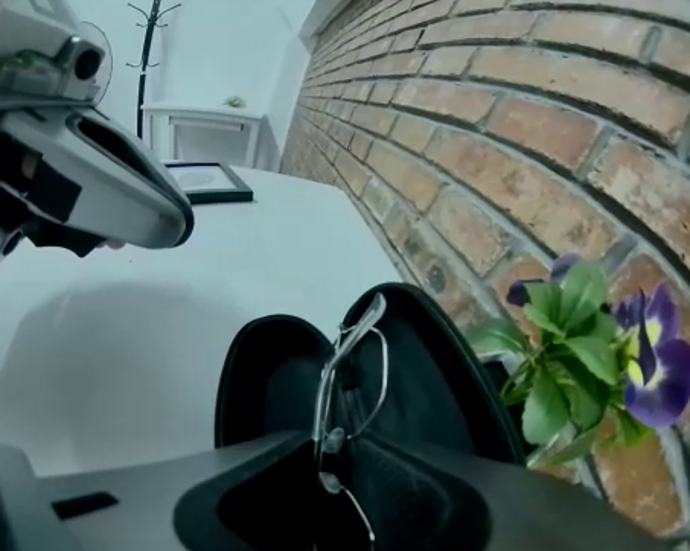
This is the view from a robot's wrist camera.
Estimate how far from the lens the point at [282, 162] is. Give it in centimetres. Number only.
174
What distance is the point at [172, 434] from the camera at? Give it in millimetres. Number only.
86
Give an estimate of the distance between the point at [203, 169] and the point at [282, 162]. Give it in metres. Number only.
1.59
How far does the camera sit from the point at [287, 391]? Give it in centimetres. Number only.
12
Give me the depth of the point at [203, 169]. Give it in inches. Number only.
14
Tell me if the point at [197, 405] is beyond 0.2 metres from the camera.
nope
